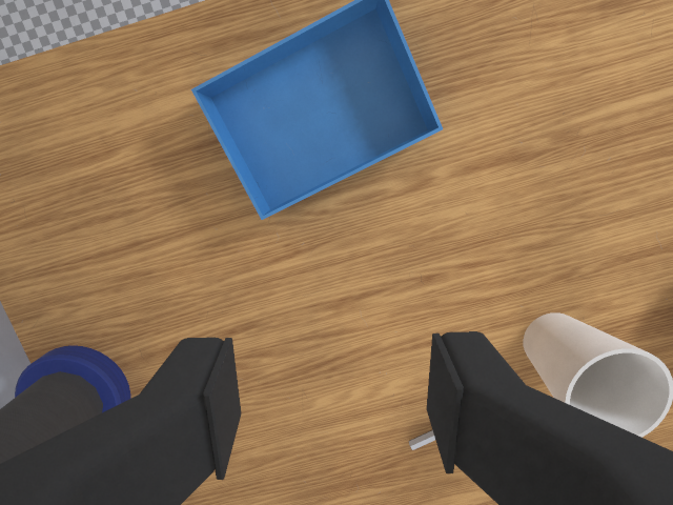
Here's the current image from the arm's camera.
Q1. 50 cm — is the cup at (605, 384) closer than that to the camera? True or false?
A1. True.

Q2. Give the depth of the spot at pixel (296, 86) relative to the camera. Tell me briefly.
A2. About 31.9 cm from the camera.

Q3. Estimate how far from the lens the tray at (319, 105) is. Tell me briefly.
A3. The tray at (319, 105) sits about 32.3 cm away.

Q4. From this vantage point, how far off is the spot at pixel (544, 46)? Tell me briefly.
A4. Maybe 31.6 cm.

